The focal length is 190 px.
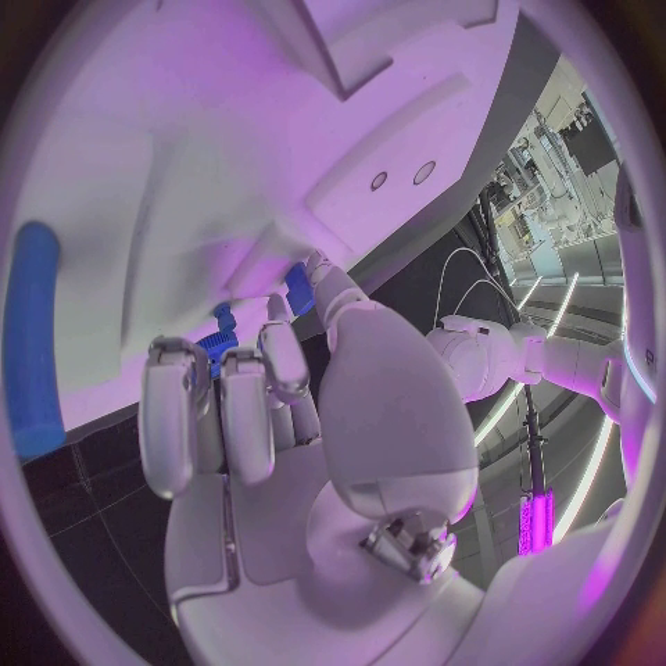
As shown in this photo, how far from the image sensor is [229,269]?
0.101m

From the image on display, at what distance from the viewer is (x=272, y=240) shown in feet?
0.321

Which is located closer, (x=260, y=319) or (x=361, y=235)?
(x=361, y=235)

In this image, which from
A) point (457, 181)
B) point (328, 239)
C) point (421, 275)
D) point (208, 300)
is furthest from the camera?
point (421, 275)

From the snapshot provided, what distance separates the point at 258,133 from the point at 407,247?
361 mm

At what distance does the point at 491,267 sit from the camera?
492 millimetres

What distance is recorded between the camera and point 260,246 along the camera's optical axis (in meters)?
0.098

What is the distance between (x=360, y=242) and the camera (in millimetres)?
167

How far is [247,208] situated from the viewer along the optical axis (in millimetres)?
75

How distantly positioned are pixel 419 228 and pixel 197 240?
31.2cm

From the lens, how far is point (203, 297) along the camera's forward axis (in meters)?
0.104

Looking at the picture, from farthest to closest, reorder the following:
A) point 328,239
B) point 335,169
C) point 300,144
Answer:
point 328,239 > point 335,169 > point 300,144

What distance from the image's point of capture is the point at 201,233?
0.068 m

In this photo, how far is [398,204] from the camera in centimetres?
14.3

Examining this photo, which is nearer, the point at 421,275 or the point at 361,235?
the point at 361,235

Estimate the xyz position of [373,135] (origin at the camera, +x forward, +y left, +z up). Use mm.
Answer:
(72, -24, 79)

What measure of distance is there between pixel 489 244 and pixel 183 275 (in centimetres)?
77.4

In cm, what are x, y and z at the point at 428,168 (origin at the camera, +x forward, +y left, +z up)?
(11.0, -7.8, 10.1)

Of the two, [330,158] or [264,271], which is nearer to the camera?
[330,158]

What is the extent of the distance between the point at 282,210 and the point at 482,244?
0.760 m

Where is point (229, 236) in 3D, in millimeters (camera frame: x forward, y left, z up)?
(81, 48, 38)

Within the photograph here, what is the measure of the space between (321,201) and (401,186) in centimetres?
7.1

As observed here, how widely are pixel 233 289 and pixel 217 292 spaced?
1.2cm
